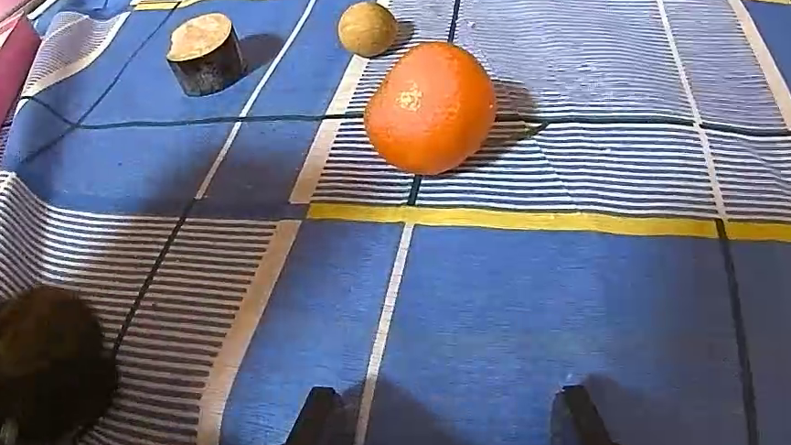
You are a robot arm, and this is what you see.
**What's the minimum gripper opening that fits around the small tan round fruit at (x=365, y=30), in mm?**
23 millimeters

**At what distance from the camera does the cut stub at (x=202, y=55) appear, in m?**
0.208 meters

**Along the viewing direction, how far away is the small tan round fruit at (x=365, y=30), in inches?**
8.4 inches

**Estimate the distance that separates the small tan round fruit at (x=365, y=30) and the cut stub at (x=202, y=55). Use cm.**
6.9 centimeters

